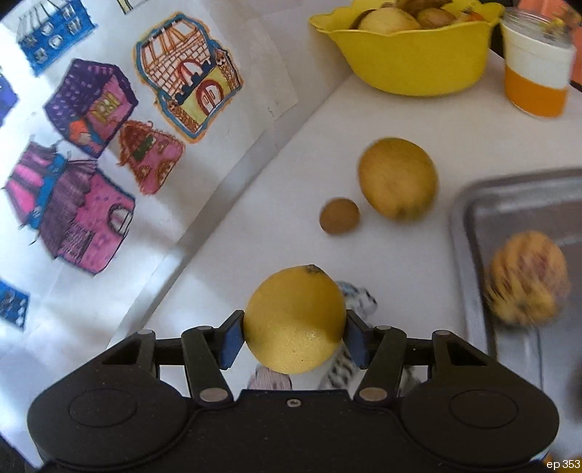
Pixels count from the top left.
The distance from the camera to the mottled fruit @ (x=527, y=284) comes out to 91 mm.
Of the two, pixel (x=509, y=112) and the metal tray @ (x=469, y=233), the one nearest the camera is the metal tray @ (x=469, y=233).
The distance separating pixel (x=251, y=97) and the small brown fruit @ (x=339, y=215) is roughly 142 mm.
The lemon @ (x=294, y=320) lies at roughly 113 mm from the camera.
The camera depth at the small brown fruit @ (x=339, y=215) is 182 mm.
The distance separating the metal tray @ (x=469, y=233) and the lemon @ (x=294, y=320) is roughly 123 mm.
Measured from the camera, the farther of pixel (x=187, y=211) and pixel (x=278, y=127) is pixel (x=278, y=127).
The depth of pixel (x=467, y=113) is 200 mm.
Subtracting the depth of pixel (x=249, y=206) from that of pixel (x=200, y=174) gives -33 mm.
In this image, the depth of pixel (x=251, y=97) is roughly 220 mm.
